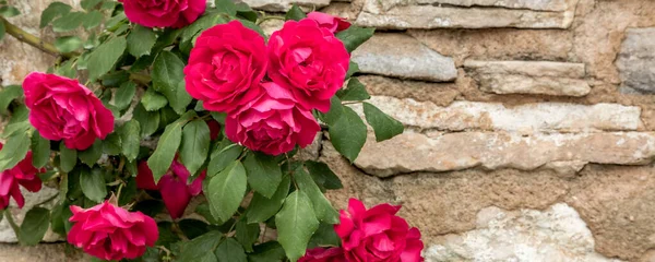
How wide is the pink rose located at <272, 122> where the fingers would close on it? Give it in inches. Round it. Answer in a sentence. The real-world width of the pink rose located at <272, 122> is close to 3 inches.
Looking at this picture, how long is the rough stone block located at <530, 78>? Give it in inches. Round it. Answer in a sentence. The length of the rough stone block located at <530, 78> is about 5 inches.
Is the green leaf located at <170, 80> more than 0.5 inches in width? Yep
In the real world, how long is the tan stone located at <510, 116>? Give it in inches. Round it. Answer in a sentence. At its longest, the tan stone located at <510, 116> measures roughly 12 inches.
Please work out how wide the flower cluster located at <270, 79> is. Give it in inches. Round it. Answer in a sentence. From the image, the width of the flower cluster located at <270, 79> is estimated at 5 inches.
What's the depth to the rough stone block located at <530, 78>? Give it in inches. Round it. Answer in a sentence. In this image, the depth of the rough stone block located at <530, 78> is roughly 44 inches.
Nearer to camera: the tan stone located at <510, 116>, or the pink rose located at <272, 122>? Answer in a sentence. Depth-wise, of the tan stone located at <510, 116> and the pink rose located at <272, 122>, the nearer is the pink rose.
